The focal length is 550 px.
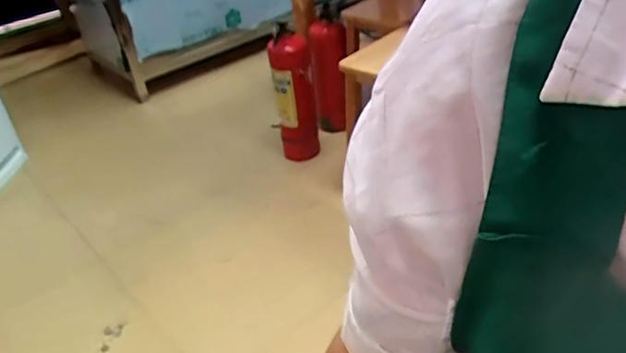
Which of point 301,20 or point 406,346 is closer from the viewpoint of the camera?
point 406,346

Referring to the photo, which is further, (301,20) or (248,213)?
(301,20)

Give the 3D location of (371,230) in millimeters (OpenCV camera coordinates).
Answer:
(26, 24, 242)

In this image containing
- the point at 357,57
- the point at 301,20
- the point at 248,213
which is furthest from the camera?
the point at 301,20

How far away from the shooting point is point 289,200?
1.82m

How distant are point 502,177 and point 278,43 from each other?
1666mm

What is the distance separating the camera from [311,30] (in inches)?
76.33

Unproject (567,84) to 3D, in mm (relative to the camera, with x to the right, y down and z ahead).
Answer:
(84, -30, 181)

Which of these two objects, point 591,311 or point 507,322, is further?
point 507,322

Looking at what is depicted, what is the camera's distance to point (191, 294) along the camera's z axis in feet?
4.92

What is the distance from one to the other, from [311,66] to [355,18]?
0.937 feet

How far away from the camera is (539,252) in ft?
0.64

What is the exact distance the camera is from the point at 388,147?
0.23 m

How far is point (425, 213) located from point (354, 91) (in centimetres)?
133.2

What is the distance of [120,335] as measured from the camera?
4.685 feet

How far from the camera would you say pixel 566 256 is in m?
0.19

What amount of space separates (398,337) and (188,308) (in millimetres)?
1284

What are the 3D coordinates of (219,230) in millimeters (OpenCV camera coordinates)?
(-279, 161, 1627)

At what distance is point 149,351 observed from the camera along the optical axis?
1390mm

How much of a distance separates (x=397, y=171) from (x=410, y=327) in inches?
3.92

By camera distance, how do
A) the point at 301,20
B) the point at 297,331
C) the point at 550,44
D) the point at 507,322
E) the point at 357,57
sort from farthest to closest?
the point at 301,20 > the point at 357,57 > the point at 297,331 > the point at 507,322 > the point at 550,44

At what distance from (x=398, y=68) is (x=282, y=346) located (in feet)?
3.88

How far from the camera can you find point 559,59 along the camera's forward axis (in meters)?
0.18
